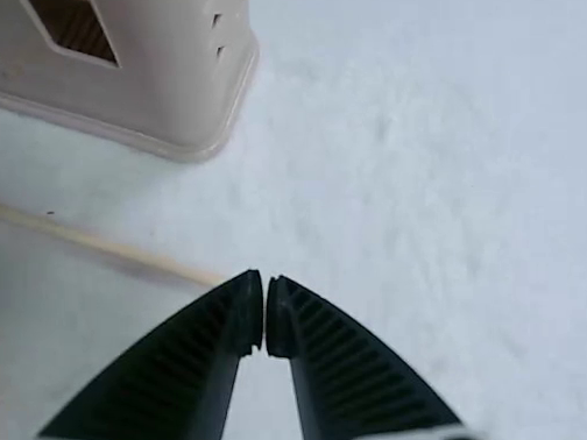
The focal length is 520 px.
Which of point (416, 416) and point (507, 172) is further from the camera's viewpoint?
point (507, 172)

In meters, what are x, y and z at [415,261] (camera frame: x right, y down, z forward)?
(0.048, 0.016, 0.205)

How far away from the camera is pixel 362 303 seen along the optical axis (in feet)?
0.66

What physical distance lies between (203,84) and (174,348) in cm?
10.4

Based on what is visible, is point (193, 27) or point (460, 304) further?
point (460, 304)

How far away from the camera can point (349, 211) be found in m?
0.21

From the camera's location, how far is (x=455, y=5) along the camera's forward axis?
0.24m

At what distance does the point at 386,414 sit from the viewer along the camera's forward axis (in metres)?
0.09

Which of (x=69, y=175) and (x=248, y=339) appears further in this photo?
(x=69, y=175)

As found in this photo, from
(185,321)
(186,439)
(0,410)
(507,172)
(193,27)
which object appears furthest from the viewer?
(507,172)

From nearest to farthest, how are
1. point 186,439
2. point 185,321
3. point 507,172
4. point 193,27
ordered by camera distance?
point 186,439 < point 185,321 < point 193,27 < point 507,172

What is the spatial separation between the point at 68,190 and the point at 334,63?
0.12 metres

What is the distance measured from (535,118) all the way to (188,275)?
16.1 centimetres

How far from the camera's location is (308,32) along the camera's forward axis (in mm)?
238

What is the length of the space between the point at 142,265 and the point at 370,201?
0.09 metres

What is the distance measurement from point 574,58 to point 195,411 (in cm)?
23.3

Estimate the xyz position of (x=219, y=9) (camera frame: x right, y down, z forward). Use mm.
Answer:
(-23, -65, 164)

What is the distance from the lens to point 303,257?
205mm

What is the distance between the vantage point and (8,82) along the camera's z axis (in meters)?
0.20

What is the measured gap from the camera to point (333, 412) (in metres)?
0.09

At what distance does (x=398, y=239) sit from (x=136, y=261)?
103 millimetres

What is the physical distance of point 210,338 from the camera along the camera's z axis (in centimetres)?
10.8

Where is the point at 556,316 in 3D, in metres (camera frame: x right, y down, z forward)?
(0.101, 0.037, 0.200)
